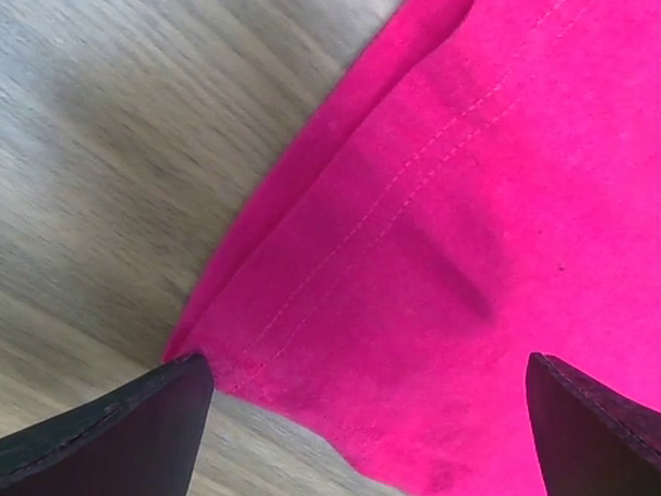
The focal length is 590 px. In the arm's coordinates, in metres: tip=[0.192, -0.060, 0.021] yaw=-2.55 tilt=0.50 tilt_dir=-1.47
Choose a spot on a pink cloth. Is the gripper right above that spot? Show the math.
Pink cloth: at (589, 157)
Going straight down, the gripper lands at: (355, 340)
Gap right in the image ≈ 0.063 m
Gap up in the image ≈ 0.048 m
Image right, in the arm's axes = (cos(yaw), sin(yaw)) = (cos(-2.55), sin(-2.55)) = (-0.830, -0.558)
Image up, in the arm's axes = (-sin(yaw), cos(yaw)) = (0.558, -0.830)
Move = gap right · image right + gap up · image up = 0.063 · (-0.830, -0.558) + 0.048 · (0.558, -0.830) = (-0.026, -0.075) m
Goal = tip + move = (0.192, -0.060) + (-0.026, -0.075) = (0.166, -0.135) m
Length of the move = √((-0.026)² + (-0.075)²) = 0.079 m
Lined up (within 0.02 m)? 0.079 ≥ 0.02, so no
